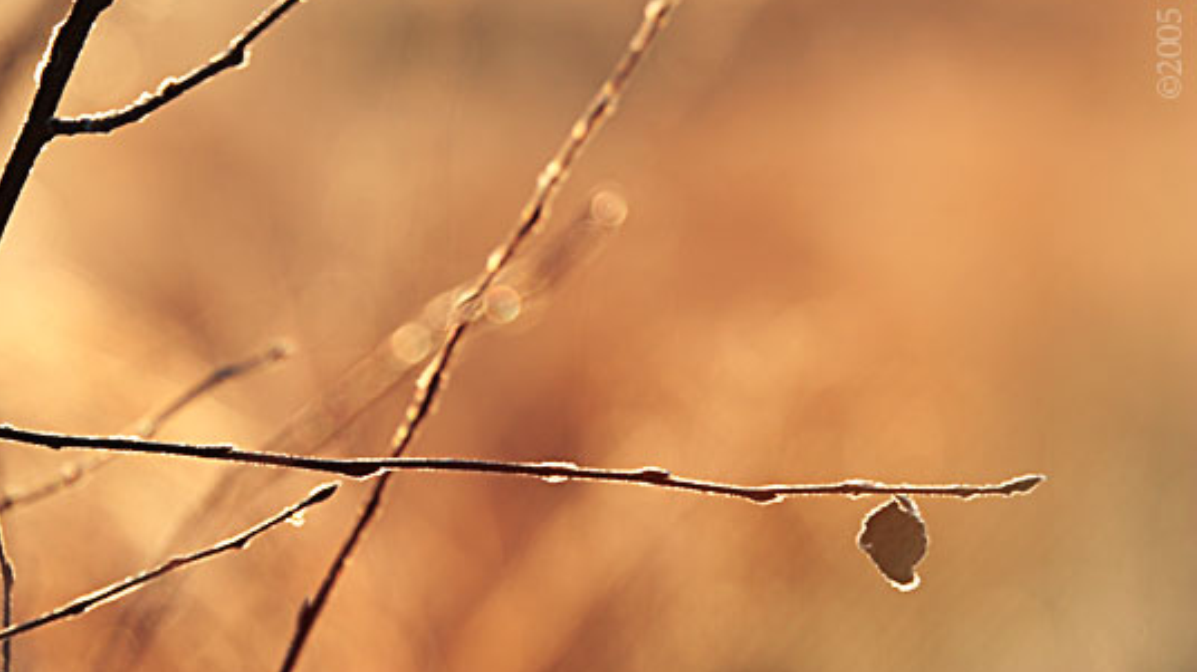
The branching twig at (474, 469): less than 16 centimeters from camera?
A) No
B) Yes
A

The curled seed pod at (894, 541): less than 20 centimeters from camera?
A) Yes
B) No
B

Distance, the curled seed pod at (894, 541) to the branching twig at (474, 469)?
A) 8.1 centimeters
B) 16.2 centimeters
A

